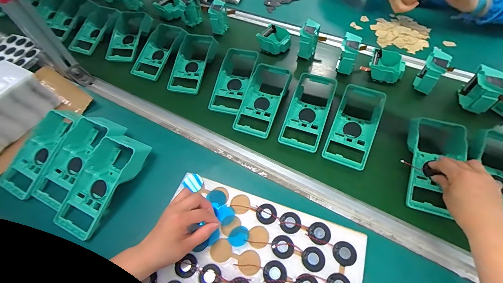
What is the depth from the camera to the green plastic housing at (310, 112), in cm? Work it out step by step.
Edges: (320, 75), (296, 148)
True size across the line of sight ≈ 16.4 cm
Apparent size = √((320 - 296)² + (148 - 75)²) = 77 px
Focal length ≈ 240 px
Depth = focal length × true size / apparent size = 240 × 16.4 / 77 = 51.1 cm
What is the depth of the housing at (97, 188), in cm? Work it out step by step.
Edges: (133, 138), (67, 232)
True size across the line of sight ≈ 20.6 cm
Apparent size = √((133 - 67)² + (232 - 138)²) = 115 px
Depth = focal length × true size / apparent size = 240 × 20.6 / 115 = 43.0 cm
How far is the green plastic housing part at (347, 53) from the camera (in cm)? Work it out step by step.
Edges: (354, 34), (343, 74)
True size across the line of sight ≈ 10.1 cm
Apparent size = √((354 - 343)² + (74 - 34)²) = 41 px
Depth = focal length × true size / apparent size = 240 × 10.1 / 41 = 59.1 cm
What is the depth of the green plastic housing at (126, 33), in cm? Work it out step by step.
Edges: (138, 11), (119, 62)
True size across the line of sight ≈ 15.9 cm
Apparent size = √((138 - 119)² + (62 - 11)²) = 54 px
Depth = focal length × true size / apparent size = 240 × 15.9 / 54 = 70.7 cm
